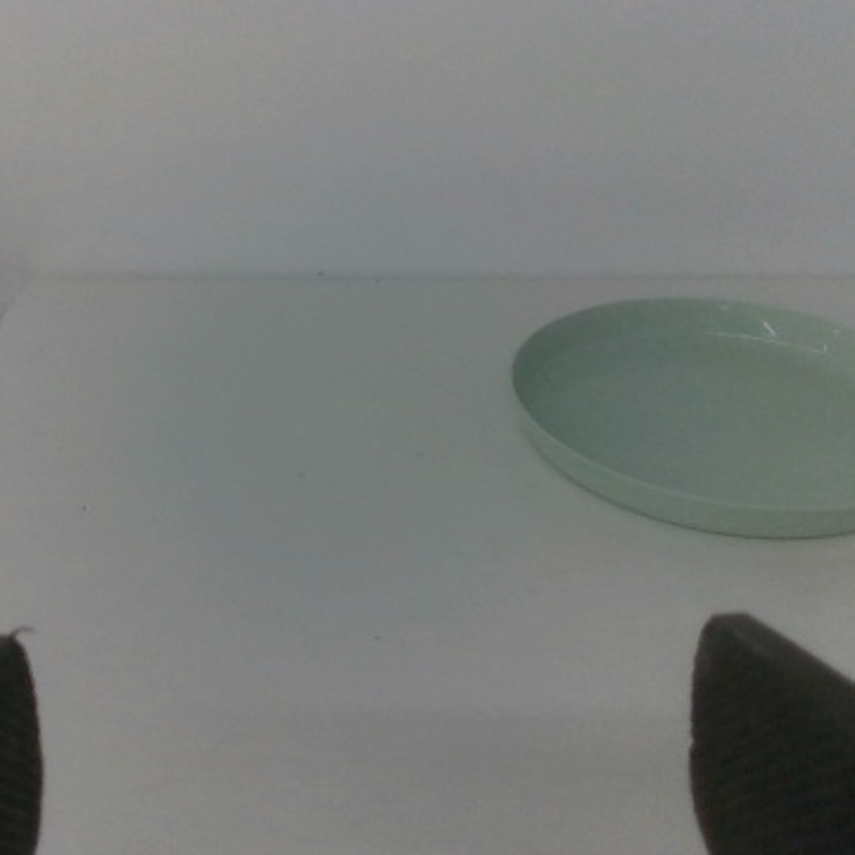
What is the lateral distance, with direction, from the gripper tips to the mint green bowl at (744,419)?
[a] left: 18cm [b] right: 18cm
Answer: b
